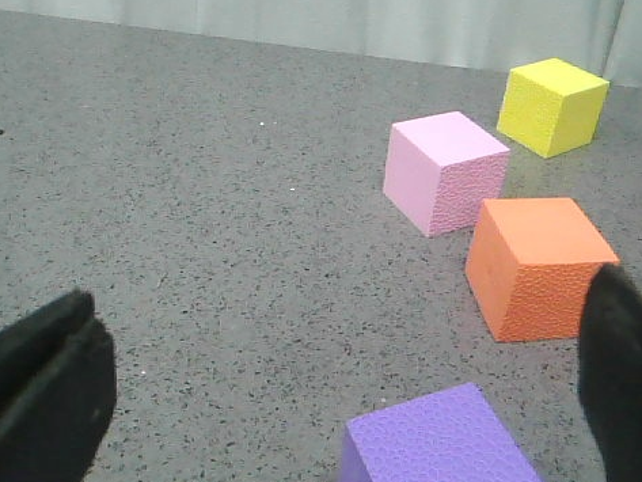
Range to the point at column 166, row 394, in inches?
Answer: That's 13.7 in.
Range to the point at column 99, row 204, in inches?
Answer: That's 18.5 in.
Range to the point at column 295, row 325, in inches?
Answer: That's 15.3 in.
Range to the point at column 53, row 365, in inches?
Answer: That's 3.3 in.
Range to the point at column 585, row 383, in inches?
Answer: That's 3.9 in.
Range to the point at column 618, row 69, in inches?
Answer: That's 27.2 in.
